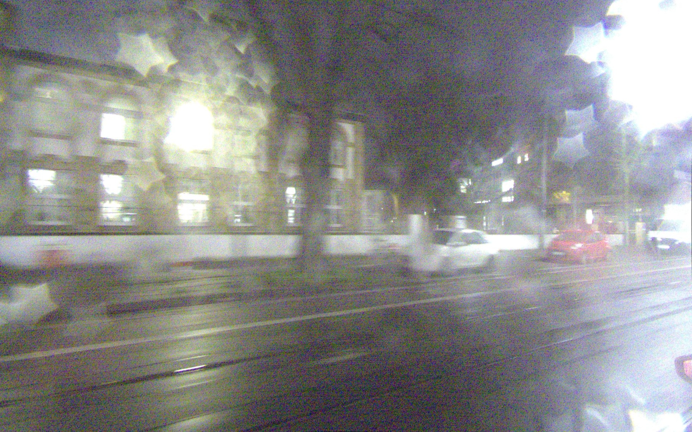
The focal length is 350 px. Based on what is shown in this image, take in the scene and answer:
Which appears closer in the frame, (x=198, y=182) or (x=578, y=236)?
(x=578, y=236)

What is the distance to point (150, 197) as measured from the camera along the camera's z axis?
16.5 m

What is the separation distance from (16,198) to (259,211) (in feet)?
32.2

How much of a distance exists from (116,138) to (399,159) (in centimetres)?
2913

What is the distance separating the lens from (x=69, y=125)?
15173 mm

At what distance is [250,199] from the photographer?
62.9 ft

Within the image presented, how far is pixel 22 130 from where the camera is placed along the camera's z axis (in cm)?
1424

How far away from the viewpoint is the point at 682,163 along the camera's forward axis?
54.0 metres

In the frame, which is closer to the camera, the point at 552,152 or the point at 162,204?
the point at 162,204

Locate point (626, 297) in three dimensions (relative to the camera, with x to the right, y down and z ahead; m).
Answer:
(5.77, 1.58, 7.37)

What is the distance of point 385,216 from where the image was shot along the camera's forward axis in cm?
1711

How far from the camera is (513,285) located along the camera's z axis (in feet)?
29.2

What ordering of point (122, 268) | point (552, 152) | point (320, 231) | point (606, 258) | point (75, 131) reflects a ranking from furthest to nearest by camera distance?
point (552, 152) > point (606, 258) > point (75, 131) > point (122, 268) > point (320, 231)

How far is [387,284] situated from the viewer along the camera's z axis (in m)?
9.41

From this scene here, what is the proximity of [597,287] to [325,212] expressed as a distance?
7159 millimetres

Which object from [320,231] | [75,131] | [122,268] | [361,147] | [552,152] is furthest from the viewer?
[552,152]

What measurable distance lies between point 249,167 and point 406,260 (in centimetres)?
1104

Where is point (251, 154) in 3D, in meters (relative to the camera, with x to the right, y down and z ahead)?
(-5.20, -3.28, 19.00)

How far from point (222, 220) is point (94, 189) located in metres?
5.51

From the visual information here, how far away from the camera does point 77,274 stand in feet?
33.4

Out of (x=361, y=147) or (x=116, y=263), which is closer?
(x=116, y=263)

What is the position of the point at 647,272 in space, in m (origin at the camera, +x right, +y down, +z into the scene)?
(9.53, 1.66, 11.33)

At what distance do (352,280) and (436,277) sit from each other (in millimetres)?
2989
